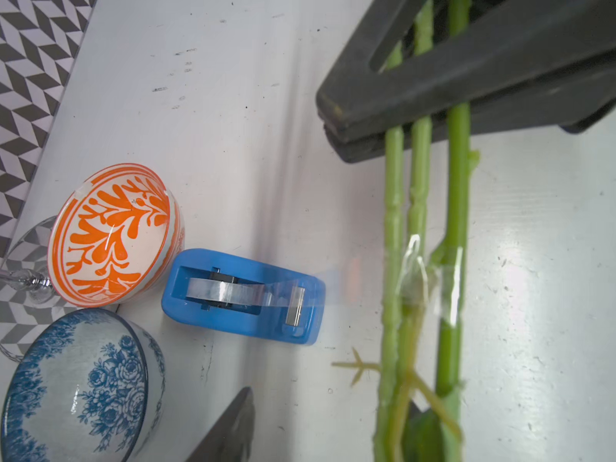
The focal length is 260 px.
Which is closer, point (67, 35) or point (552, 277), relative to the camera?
point (552, 277)

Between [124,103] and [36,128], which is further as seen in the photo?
[36,128]

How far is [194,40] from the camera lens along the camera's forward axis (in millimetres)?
346

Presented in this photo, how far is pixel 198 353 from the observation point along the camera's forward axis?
0.223m

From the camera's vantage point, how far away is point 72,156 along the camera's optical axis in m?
0.340

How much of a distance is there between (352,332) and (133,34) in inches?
18.42

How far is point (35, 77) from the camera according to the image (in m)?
0.379

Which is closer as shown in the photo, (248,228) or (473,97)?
(473,97)

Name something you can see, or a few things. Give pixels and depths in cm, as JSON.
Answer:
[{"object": "orange-patterned bowl", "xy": [115, 236], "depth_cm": 24.9}, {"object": "tape dispenser", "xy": [244, 295], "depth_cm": 18.8}]

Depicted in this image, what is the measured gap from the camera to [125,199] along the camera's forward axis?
250 mm

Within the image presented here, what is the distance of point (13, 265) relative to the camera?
274 millimetres

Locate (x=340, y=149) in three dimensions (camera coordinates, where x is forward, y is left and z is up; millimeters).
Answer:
(78, -10, 22)

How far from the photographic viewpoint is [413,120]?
0.224ft

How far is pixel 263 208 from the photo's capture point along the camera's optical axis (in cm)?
25.2

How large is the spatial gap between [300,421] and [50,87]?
52.9cm

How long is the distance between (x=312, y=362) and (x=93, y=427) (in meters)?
0.183

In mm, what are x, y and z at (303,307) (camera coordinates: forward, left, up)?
(190, 3, -54)

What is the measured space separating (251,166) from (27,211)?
0.303 metres
